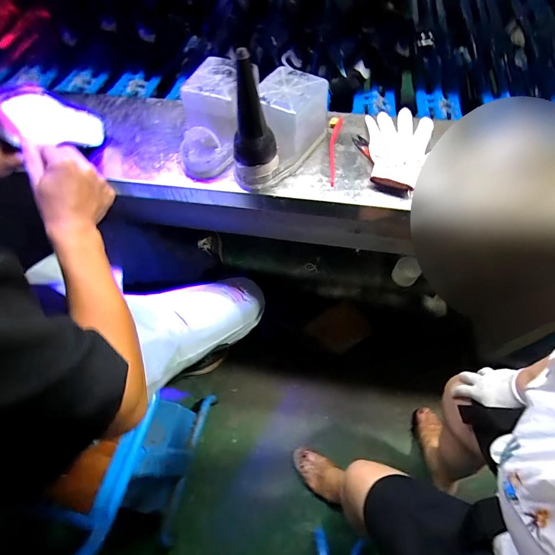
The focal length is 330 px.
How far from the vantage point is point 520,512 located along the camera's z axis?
225mm

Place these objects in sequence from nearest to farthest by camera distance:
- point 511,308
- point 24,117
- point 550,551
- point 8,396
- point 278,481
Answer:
point 550,551 < point 8,396 < point 24,117 < point 278,481 < point 511,308

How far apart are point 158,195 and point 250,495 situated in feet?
2.862

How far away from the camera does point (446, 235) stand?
841 mm

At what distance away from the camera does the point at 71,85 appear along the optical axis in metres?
0.800

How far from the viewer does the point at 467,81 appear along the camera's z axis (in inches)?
33.55

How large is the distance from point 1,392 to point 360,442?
1.012m

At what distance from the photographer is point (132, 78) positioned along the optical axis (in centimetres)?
77.9

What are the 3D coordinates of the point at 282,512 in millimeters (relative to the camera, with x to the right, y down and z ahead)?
(15, 671, 927)

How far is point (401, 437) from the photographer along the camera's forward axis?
102.5 centimetres

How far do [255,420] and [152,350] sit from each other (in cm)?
61.4

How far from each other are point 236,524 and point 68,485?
56.1cm

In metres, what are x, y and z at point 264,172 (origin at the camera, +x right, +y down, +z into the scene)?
(-0.020, -0.167, 0.517)

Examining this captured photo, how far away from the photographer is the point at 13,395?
0.810ft

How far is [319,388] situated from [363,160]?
2.695ft

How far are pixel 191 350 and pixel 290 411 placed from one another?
1.846 feet

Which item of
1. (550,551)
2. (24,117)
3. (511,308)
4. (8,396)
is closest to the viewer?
(550,551)

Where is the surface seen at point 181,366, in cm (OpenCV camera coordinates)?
(-19.5, 18.1, 65.8)

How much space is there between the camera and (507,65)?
32.82 inches

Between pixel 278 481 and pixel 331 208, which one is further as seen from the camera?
pixel 278 481

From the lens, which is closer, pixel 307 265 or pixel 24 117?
pixel 24 117

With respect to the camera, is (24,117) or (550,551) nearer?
(550,551)

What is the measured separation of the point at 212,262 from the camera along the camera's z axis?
1255 millimetres
